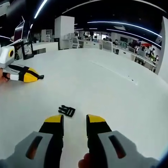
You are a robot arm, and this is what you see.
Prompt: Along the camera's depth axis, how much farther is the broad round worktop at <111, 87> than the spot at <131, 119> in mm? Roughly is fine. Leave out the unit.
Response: 94

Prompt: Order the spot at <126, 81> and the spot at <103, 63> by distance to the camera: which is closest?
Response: spot at <126, 81>

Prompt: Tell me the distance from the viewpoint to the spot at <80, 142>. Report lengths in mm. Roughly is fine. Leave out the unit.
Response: 96

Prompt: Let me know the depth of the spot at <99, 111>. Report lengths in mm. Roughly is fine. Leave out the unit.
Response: 154

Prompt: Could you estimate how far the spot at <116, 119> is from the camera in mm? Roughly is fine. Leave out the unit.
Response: 136

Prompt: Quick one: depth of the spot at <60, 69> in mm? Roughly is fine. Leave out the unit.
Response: 302

